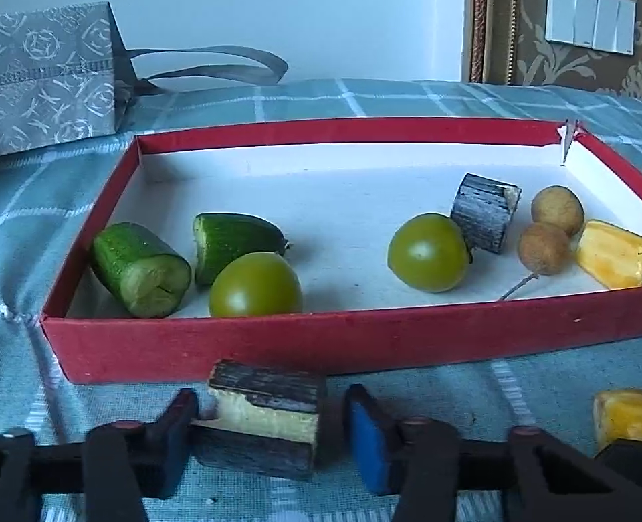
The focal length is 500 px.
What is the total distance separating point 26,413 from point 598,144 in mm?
372

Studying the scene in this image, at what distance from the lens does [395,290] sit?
0.743 ft

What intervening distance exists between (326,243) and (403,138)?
0.118m

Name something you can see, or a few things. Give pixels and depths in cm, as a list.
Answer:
- yellow chunk (618, 252): 21.8 cm

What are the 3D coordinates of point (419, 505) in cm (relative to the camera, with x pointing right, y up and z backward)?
(1.6, -3.8, -7.0)

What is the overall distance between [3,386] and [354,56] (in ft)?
2.121

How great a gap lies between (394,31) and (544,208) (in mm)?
515

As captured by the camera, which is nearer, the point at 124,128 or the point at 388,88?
the point at 124,128

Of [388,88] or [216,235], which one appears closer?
[216,235]

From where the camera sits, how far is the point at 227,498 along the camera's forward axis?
140mm

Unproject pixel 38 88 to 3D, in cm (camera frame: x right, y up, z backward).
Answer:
(-23.8, 15.2, -36.3)

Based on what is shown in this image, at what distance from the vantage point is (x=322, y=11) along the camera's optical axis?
642 millimetres

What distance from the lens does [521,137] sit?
340 millimetres

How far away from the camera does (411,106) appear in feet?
1.525

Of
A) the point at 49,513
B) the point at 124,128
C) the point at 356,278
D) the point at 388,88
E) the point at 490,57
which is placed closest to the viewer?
the point at 49,513

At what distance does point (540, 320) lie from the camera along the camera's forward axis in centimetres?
17.4

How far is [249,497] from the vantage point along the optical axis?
141 millimetres

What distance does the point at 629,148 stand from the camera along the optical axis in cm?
41.0
